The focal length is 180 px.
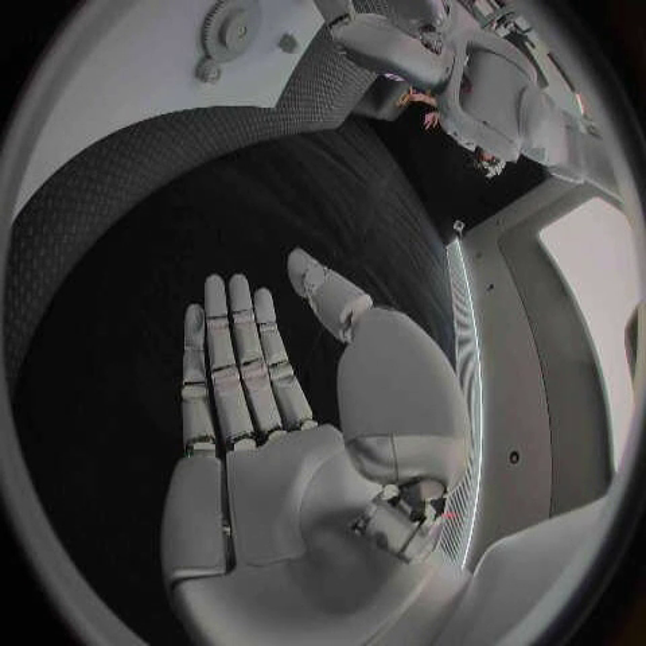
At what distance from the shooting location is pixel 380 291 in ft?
2.96

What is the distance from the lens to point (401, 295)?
1041 millimetres

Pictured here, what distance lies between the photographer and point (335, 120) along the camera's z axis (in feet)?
1.50

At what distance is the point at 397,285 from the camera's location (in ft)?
3.40

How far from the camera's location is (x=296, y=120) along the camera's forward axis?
0.990 ft

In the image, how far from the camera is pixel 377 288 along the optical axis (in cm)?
89.0

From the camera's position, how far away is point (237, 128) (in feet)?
0.64

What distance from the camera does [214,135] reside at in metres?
0.17
